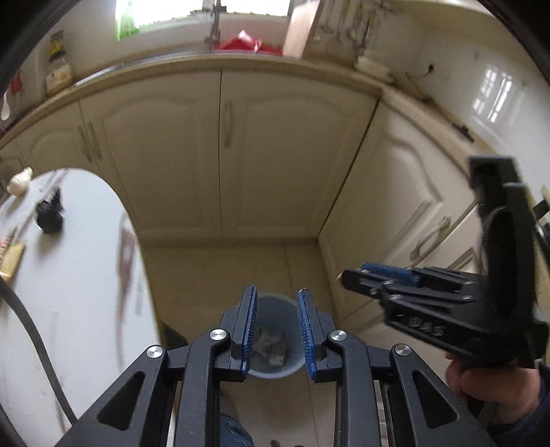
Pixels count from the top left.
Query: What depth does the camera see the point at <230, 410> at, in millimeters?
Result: 592
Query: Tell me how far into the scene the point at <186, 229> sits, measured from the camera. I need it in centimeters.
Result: 81.2
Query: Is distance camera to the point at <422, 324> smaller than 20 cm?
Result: yep
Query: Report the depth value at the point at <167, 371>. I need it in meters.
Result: 0.062
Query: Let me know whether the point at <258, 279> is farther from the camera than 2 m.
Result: nope
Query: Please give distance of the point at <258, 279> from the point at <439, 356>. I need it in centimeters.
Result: 72.3
